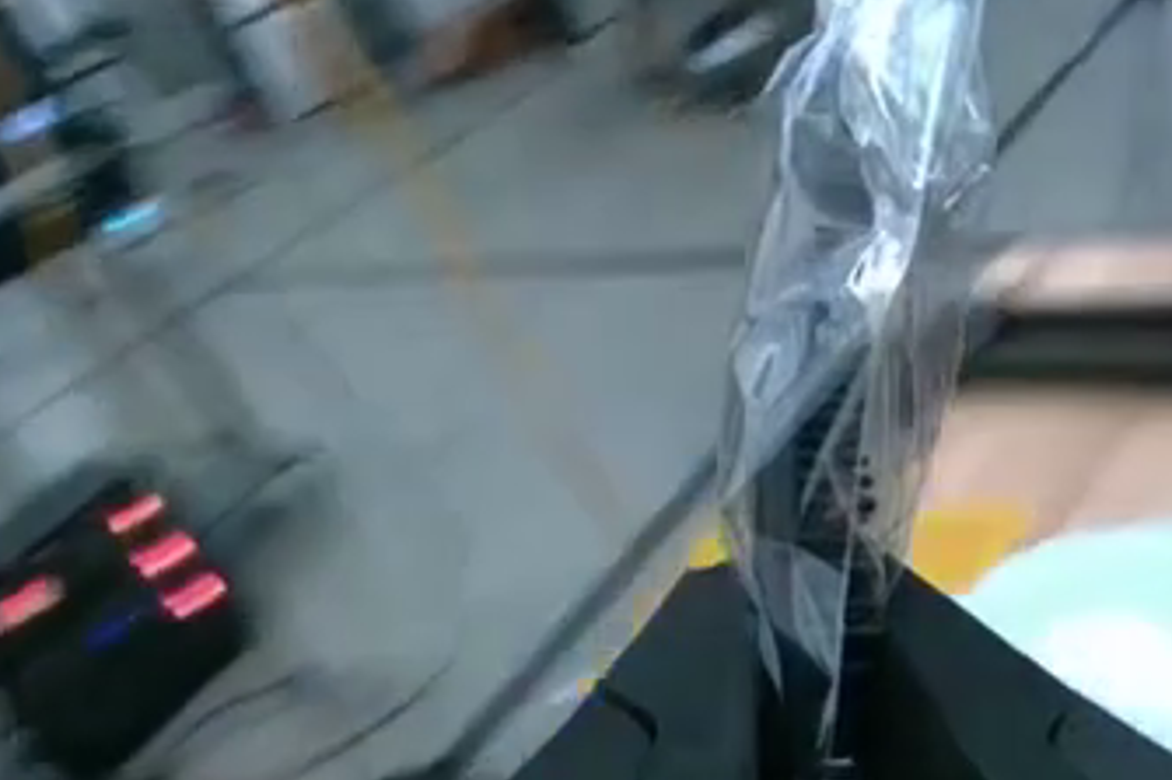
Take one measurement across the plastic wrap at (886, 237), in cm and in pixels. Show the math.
Actual size ≈ 1.5 cm
Opposite edges: (769, 220), (959, 248)
Size in pixels = √((959 − 769)² + (248 − 220)²) = 192 px
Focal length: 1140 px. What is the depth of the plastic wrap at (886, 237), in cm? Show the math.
Distance = focal length × actual size / size in pixels = 1140 × 1.5 / 192 = 8.9 cm
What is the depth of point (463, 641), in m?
2.165
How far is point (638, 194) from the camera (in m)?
4.060
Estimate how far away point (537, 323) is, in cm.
339.1
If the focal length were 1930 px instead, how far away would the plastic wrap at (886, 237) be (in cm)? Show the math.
Distance = focal length × actual size / size in pixels = 1930 × 1.5 / 192 = 15.1 cm
